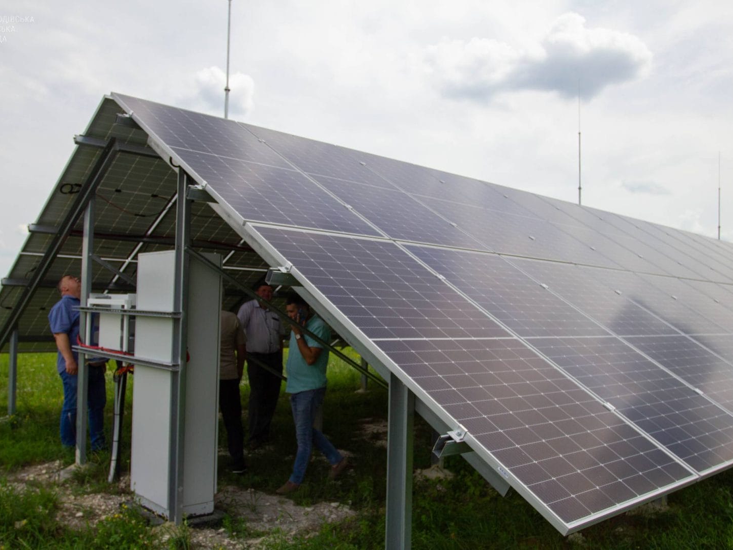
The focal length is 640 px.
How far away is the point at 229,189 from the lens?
590cm

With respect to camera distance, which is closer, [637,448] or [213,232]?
[637,448]

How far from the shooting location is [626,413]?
192 inches

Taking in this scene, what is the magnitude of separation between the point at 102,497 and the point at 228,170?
398 centimetres

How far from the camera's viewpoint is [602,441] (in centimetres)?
433

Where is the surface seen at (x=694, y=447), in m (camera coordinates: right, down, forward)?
(2.44, 1.29, 4.83)

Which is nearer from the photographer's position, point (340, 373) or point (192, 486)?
point (192, 486)

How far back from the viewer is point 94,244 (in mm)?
9732

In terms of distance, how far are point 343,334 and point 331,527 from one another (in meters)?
2.52

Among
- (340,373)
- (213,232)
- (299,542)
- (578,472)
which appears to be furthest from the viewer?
(340,373)

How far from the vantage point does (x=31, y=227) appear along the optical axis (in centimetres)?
885

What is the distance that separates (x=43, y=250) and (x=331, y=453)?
5311mm

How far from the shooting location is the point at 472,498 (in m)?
7.45

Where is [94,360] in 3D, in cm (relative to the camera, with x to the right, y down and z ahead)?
(-352, 111, 825)

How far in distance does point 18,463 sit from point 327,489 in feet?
13.9

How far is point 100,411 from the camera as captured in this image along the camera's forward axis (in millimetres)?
8679

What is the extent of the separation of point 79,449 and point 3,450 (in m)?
1.37

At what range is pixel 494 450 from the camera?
374 cm

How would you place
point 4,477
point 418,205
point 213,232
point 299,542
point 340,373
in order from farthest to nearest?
point 340,373 > point 213,232 > point 418,205 > point 4,477 > point 299,542

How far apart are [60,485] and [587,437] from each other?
6244 mm

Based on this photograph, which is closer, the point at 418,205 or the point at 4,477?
the point at 4,477

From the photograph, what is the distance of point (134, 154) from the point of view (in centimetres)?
770

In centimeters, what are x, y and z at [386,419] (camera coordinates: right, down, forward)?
(36, 267, 1188)
